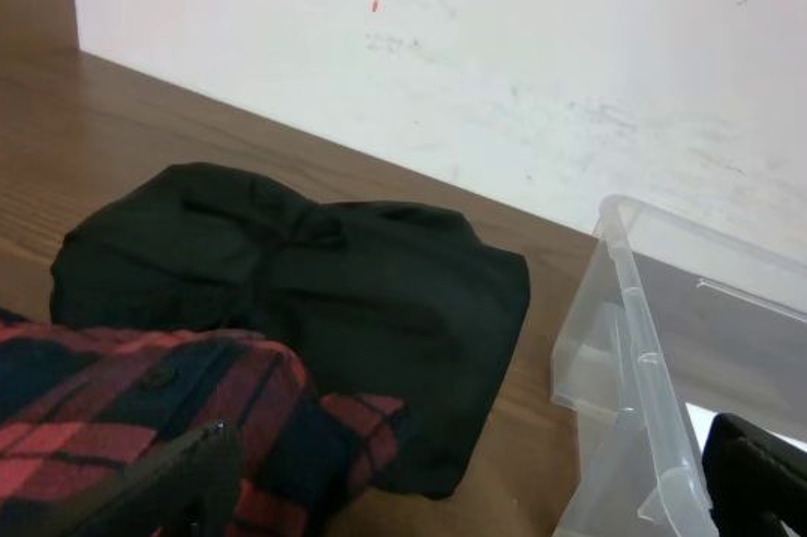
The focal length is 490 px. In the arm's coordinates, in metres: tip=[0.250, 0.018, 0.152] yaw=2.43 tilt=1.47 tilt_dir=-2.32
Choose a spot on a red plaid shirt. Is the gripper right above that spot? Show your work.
Red plaid shirt: at (95, 394)
Where the gripper would land: below the picture
Gap right in the picture ≈ -0.103 m
Gap up in the picture ≈ 0.054 m
Picture right, in the arm's axes = (cos(yaw), sin(yaw)) = (cos(2.43), sin(2.43)) = (-0.757, 0.653)
Picture up, in the arm's axes = (-sin(yaw), cos(yaw)) = (-0.653, -0.757)
Move = gap right × picture right + gap up × picture up = -0.103 × (-0.757, 0.653) + 0.054 × (-0.653, -0.757) = (0.043, -0.108) m
Goal = tip + move = (0.250, 0.018) + (0.043, -0.108) = (0.293, -0.090) m
Distance to move = √(0.043² + (-0.108)²) = 0.116 m
Lined up (within 0.02 m)? 0.116 ≥ 0.02, so no
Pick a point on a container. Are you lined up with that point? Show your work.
Container: at (714, 329)
Where the gripper would land: below the picture
Gap right in the picture ≈ 0.255 m
Gap up in the picture ≈ 0.250 m
Picture right, in the arm's axes = (cos(yaw), sin(yaw)) = (cos(2.43), sin(2.43)) = (-0.757, 0.653)
Picture up, in the arm's axes = (-sin(yaw), cos(yaw)) = (-0.653, -0.757)
Move = gap right × picture right + gap up × picture up = 0.255 × (-0.757, 0.653) + 0.250 × (-0.653, -0.757) = (-0.356, -0.023) m
Goal = tip + move = (0.250, 0.018) + (-0.356, -0.023) = (-0.106, -0.005) m
Distance to move = √((-0.356)² + (-0.023)²) = 0.357 m
Lined up (within 0.02 m)? 0.357 ≥ 0.02, so no
